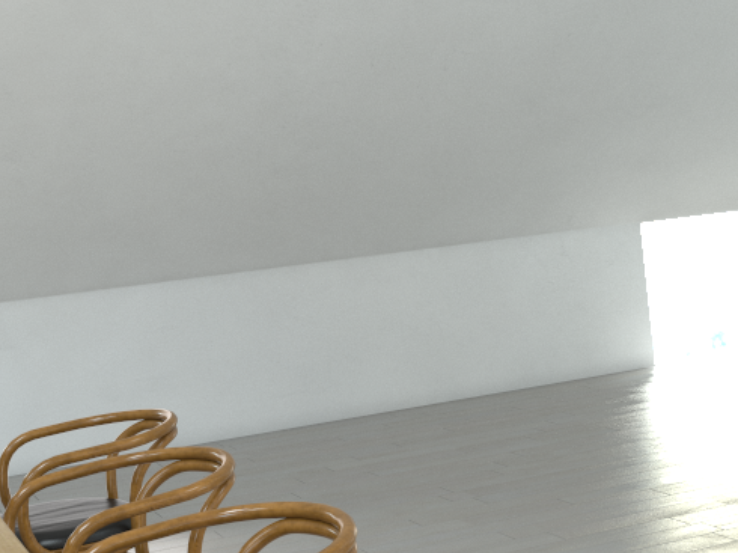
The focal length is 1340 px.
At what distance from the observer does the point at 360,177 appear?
23.1 feet

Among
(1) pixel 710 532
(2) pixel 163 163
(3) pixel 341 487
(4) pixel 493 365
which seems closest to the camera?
(1) pixel 710 532

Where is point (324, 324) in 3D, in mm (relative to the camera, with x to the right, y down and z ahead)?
(-257, 273, 7643)

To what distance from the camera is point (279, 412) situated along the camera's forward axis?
24.7 ft

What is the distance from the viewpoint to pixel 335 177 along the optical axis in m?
6.96

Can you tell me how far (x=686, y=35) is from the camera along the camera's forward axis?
6.96m

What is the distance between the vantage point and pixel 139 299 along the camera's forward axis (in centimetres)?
719

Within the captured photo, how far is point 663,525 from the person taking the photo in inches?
194

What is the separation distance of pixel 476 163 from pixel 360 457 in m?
1.77

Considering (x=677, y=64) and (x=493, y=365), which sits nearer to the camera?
(x=677, y=64)

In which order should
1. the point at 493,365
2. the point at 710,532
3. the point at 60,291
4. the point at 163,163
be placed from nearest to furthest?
the point at 710,532 < the point at 163,163 < the point at 60,291 < the point at 493,365

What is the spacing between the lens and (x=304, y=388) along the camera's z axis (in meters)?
7.60

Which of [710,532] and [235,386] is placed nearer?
[710,532]

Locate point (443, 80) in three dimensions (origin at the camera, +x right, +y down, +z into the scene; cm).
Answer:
(37, -97, 658)

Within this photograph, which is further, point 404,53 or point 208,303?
point 208,303

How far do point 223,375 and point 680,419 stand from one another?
7.94 feet

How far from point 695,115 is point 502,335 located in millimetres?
1700

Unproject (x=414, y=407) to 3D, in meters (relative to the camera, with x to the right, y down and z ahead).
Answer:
(0.26, 0.76, 7.87)

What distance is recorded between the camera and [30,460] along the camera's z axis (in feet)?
22.9

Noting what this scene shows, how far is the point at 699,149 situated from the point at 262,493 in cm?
357

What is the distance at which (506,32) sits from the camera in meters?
6.43

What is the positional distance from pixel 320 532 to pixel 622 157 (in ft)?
18.3

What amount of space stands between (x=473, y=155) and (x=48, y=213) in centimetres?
231
